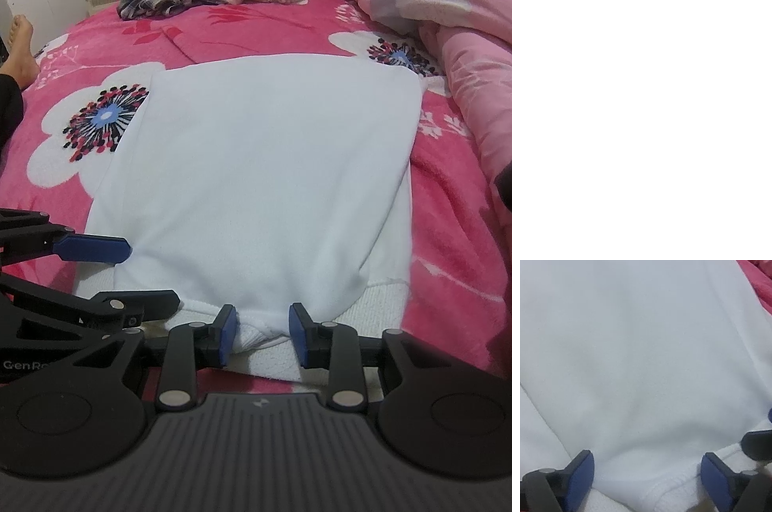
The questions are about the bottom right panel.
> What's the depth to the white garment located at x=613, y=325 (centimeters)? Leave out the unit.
17.9
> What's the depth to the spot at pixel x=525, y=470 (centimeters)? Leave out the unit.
13.3
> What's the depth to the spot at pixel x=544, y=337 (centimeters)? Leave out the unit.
16.6
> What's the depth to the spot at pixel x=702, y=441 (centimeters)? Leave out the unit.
16.7
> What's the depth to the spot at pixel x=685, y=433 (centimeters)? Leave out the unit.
16.5
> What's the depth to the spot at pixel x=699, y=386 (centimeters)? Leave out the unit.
17.4
